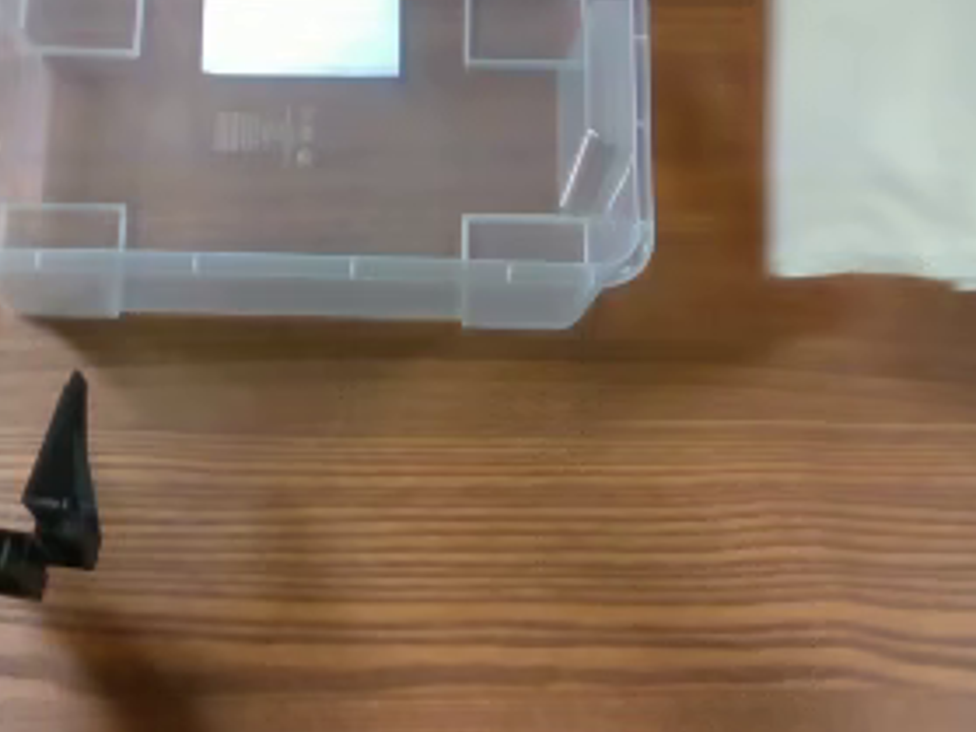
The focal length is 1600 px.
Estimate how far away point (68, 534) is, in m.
0.701
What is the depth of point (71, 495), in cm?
68.9
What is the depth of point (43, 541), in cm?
70.7
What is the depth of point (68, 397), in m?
0.726
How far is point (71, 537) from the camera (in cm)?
70.1
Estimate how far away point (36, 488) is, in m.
0.690
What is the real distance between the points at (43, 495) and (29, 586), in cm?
4.9
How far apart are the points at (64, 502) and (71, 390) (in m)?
0.064
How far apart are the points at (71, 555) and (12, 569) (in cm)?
4.6
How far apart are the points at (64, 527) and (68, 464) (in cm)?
2.8
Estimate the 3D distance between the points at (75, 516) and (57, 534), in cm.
1.8
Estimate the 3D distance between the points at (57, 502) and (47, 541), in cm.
3.0
